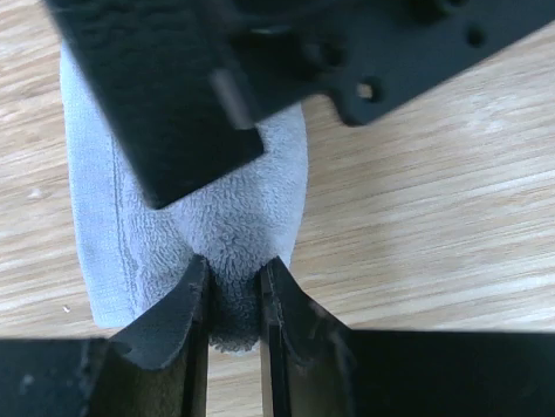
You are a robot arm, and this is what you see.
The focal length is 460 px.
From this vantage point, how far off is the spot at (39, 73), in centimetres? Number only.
17.5
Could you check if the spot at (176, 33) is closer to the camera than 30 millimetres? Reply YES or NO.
NO
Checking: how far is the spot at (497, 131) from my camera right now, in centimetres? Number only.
16.1
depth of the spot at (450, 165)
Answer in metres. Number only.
0.163
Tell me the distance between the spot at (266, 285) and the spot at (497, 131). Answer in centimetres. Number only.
10.0
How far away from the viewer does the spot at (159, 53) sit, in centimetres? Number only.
6.6
